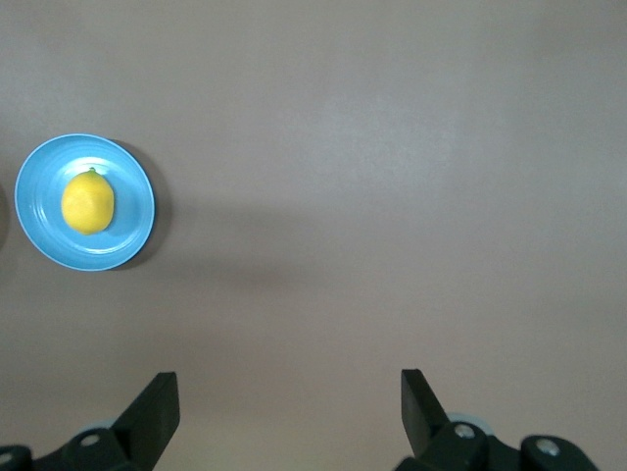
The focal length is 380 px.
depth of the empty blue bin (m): not in this picture
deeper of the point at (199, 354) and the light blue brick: light blue brick not visible
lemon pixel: (89, 203)
